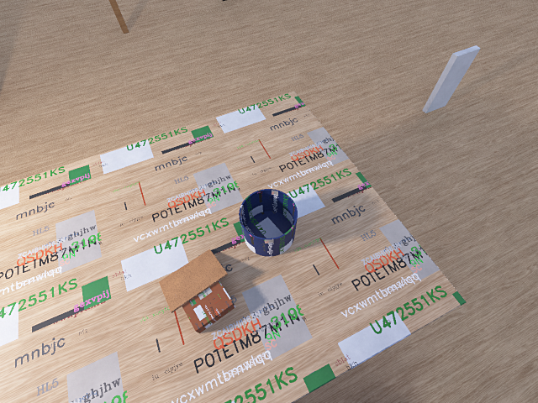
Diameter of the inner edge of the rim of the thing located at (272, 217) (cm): 12
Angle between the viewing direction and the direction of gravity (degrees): 32
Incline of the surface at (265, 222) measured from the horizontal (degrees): 0
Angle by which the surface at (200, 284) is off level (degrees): 23
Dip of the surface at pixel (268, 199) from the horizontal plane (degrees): 89
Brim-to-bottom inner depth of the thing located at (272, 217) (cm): 9
